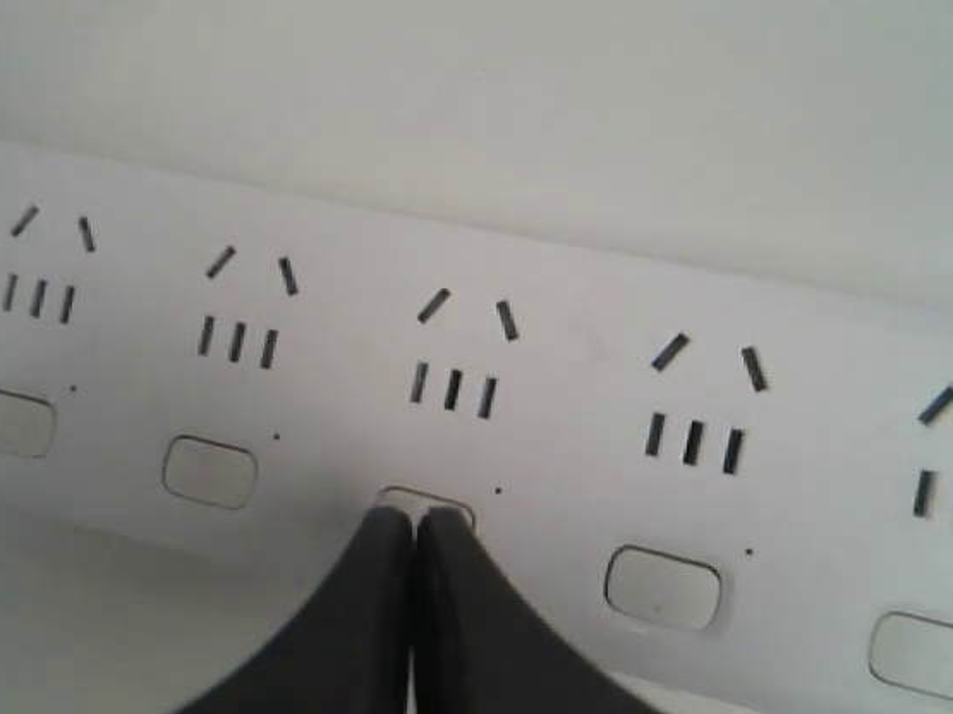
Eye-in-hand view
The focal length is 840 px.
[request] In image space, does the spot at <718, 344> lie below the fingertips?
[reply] no
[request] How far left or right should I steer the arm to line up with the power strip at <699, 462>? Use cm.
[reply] right 5.1 cm
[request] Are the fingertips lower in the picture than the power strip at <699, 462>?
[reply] yes
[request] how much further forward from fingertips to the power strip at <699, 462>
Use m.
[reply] 0.031 m
